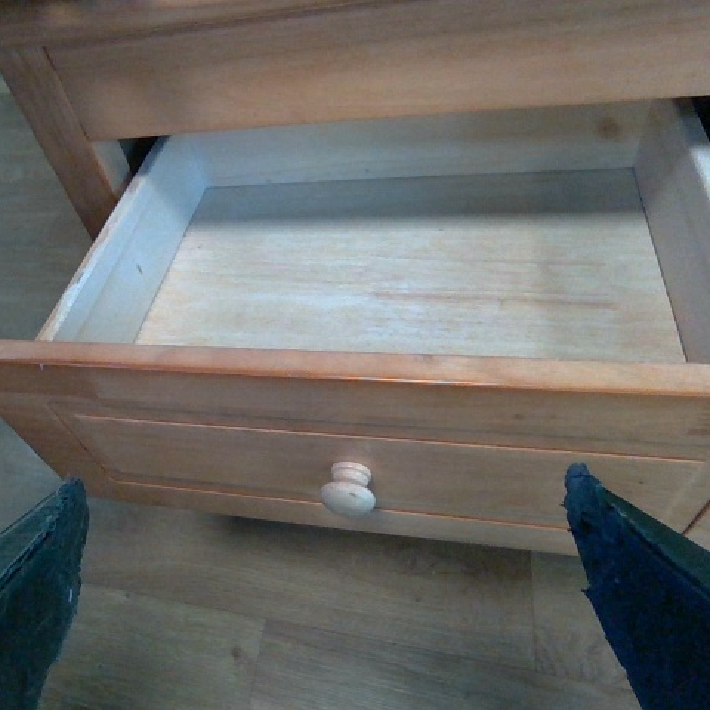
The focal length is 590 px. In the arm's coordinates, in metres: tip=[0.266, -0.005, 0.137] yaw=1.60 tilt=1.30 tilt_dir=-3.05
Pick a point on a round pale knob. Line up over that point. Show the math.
Round pale knob: pixel (351, 490)
Going straight down, the gripper lands: below the picture
Gap right in the picture ~ -0.002 m
Gap up in the picture ~ 0.083 m
Picture right, in the arm's axes = (cos(yaw), sin(yaw)) = (cos(1.60), sin(1.60)) = (-0.029, 1.000)
Picture up, in the arm's axes = (-sin(yaw), cos(yaw)) = (-1.000, -0.029)
Move = gap right * picture right + gap up * picture up = -0.002 * (-0.029, 1.000) + 0.083 * (-1.000, -0.029) = (-0.083, -0.004) m
Target = tip + move = (0.266, -0.005) + (-0.083, -0.004) = (0.183, -0.009) m
Length of the move = sqrt((-0.083)**2 + (-0.004)**2) = 0.083 m
Lined up before the move (within 0.02 m)? 0.083 >= 0.02, so no
